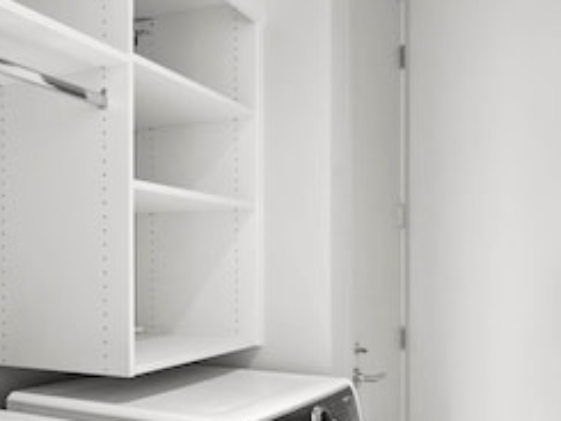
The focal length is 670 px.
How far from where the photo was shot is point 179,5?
2.12 meters

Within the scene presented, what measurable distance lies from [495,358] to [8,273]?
6.80 feet

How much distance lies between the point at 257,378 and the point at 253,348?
0.85 ft

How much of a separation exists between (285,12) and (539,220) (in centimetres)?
143

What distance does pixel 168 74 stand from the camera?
1686 mm

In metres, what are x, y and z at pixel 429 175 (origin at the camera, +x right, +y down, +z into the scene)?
(0.65, -0.14, 3.04)

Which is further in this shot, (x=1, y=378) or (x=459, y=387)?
(x=459, y=387)

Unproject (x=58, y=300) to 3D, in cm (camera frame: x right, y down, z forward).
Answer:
(-54, 22, 156)

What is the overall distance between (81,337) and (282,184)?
845mm

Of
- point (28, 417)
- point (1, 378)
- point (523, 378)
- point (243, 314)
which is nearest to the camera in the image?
point (28, 417)

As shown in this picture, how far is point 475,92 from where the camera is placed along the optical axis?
3.00m

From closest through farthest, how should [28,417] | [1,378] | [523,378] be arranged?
[28,417], [1,378], [523,378]

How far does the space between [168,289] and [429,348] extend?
1.38m

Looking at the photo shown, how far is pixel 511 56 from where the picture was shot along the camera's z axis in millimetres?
2953

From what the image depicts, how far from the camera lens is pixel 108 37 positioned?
1542 millimetres

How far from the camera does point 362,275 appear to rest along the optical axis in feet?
7.81

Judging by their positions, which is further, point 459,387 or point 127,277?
point 459,387

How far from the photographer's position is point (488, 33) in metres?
3.00

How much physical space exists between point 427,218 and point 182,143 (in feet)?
4.33

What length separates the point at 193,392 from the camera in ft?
5.33

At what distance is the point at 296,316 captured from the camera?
204cm

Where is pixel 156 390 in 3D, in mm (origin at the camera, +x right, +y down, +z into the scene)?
(-318, 462, 1639)
